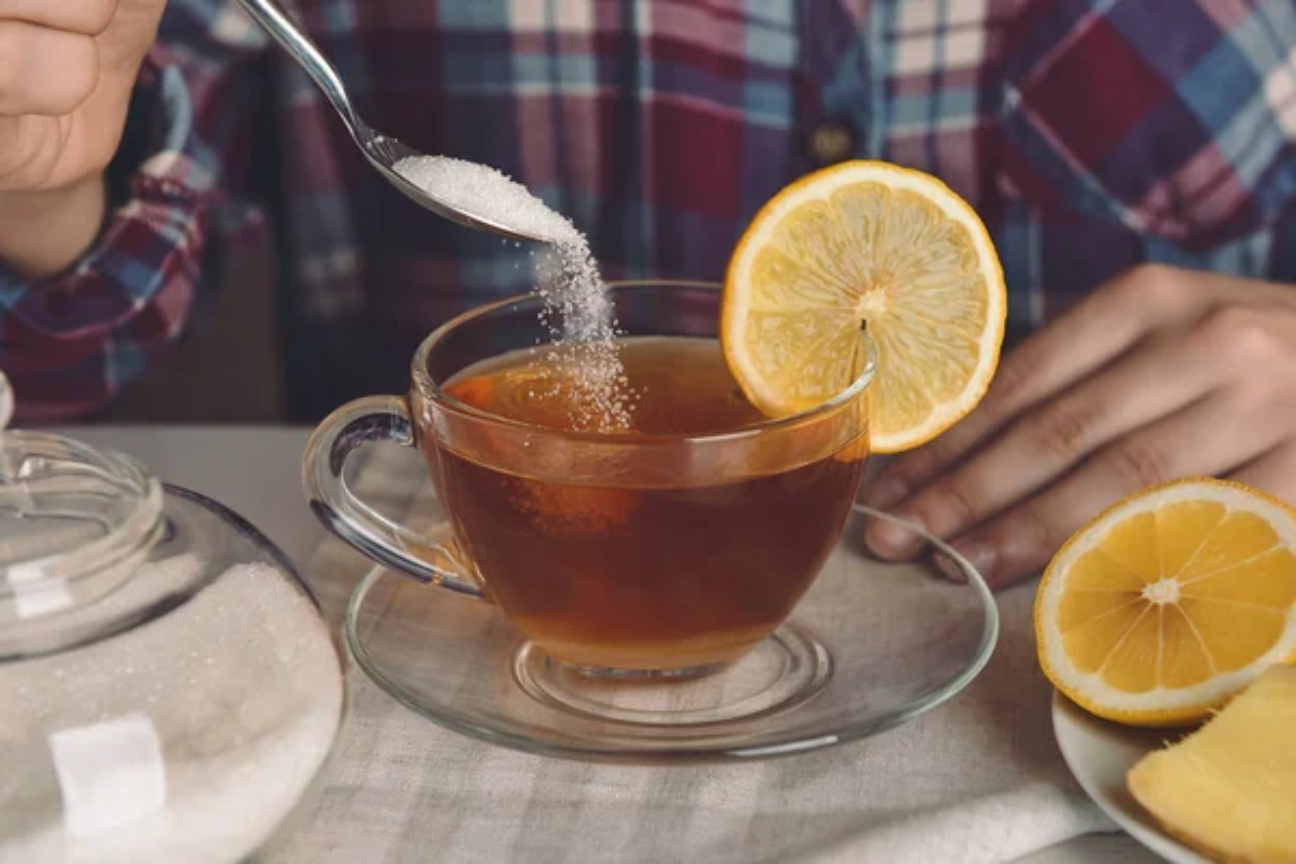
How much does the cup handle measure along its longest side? about 5.0 centimeters
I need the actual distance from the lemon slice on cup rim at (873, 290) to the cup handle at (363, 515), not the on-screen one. about 12.3 centimeters
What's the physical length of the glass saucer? about 13.1 centimeters
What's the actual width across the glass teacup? about 11.1 centimeters
